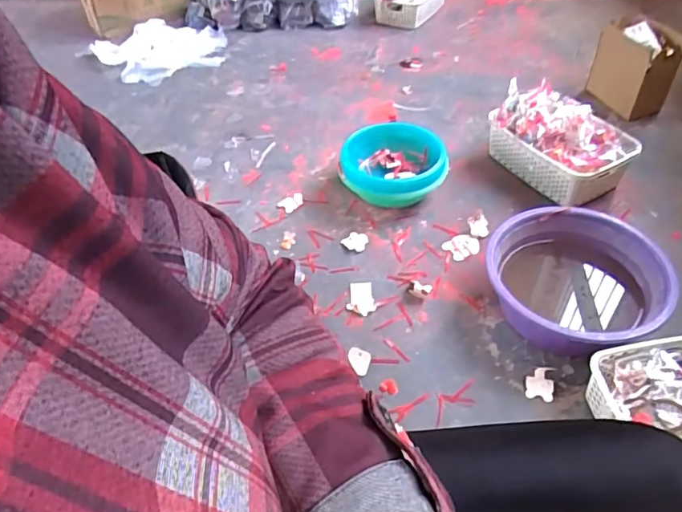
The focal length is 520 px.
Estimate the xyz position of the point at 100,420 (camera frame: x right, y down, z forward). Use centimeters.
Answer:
(-7.6, 5.2, 16.4)

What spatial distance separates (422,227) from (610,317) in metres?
0.415

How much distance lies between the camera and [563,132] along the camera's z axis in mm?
1080

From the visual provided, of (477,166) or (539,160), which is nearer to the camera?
(539,160)

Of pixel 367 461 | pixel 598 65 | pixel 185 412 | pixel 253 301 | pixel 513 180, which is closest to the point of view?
pixel 185 412

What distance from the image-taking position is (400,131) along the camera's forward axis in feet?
3.891

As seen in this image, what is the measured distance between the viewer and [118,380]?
0.556 feet

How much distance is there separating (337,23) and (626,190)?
1.156m

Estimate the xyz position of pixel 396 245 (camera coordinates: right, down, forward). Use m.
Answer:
(0.116, -0.022, 1.080)

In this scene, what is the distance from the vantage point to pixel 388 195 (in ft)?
3.598

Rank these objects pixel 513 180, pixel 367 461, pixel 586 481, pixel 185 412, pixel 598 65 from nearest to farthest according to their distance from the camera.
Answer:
pixel 185 412 → pixel 367 461 → pixel 586 481 → pixel 513 180 → pixel 598 65

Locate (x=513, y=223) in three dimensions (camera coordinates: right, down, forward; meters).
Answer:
(0.315, -0.060, 0.954)

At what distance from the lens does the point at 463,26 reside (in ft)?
5.566

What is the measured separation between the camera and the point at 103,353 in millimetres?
165

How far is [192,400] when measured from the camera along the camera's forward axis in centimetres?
19.1

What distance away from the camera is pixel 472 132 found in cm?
137.9

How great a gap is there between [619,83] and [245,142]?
3.355 feet

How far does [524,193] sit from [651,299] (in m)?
0.416

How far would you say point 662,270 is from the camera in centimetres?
85.4

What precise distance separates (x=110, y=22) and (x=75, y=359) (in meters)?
2.312

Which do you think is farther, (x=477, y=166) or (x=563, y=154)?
(x=477, y=166)

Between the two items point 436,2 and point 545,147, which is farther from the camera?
point 436,2

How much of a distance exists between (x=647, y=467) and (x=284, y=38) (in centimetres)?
193.9
